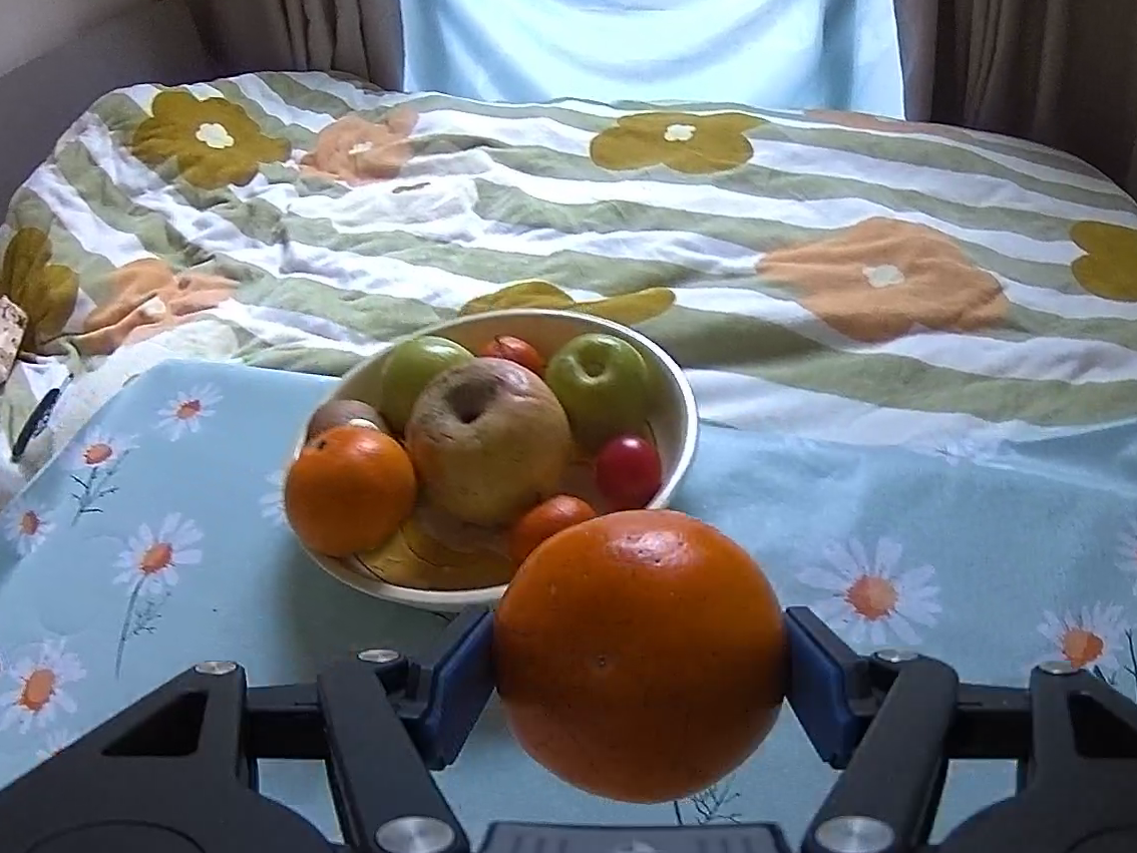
### Dragging both straight at the camera, does the large orange at <641, 652> reach it after the red fruit at <630, 462>?
no

### In a depth map from this camera where larger values mean farther, would the red fruit at <630, 462> have a larger value than the large orange at <641, 652>?
yes

